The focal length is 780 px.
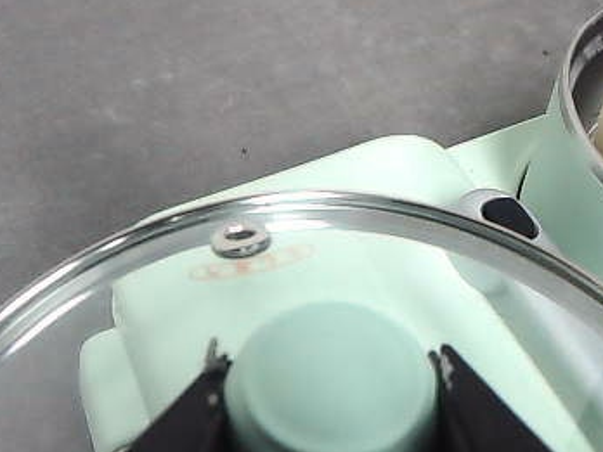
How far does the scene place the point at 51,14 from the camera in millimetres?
539

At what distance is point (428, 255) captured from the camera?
0.624 feet

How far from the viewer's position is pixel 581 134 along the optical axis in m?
0.304

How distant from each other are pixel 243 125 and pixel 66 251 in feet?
0.429

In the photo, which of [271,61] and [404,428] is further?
[271,61]

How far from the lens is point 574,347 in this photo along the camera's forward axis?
0.174 m

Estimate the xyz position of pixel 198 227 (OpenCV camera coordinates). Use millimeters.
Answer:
(-23, 0, 173)

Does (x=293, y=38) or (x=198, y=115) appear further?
(x=293, y=38)

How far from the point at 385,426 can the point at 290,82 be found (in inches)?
16.92

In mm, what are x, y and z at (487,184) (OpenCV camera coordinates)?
(95, -21, 397)

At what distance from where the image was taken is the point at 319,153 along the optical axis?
47.7cm

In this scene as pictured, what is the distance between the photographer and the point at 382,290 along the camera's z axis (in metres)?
0.189

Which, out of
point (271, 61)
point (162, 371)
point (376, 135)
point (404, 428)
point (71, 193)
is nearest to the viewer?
point (404, 428)

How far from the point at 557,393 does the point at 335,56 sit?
0.378m

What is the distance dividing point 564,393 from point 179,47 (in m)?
0.405

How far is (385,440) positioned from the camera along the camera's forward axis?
0.319ft

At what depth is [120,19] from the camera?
540 millimetres

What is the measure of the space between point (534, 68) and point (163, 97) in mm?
248

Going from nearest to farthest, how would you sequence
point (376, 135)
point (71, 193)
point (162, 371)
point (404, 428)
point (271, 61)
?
point (404, 428) < point (162, 371) < point (71, 193) < point (376, 135) < point (271, 61)

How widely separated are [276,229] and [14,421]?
7.3 cm

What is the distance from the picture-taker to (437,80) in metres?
0.516

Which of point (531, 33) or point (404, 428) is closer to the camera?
point (404, 428)

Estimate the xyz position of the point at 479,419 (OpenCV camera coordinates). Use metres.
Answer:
(0.023, 0.025, 0.103)
